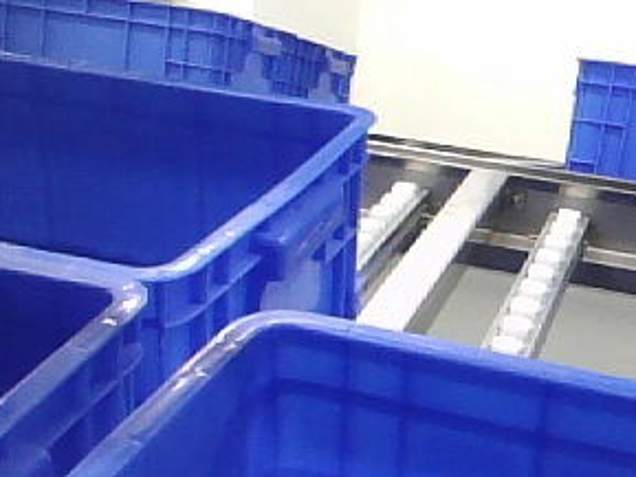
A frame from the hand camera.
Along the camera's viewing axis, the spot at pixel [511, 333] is 86.2 centimeters out.
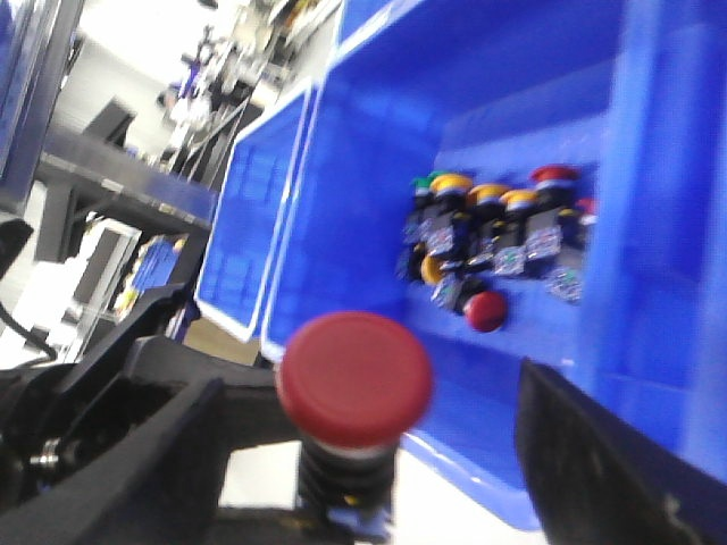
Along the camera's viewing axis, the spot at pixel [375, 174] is 63.5 centimeters out.
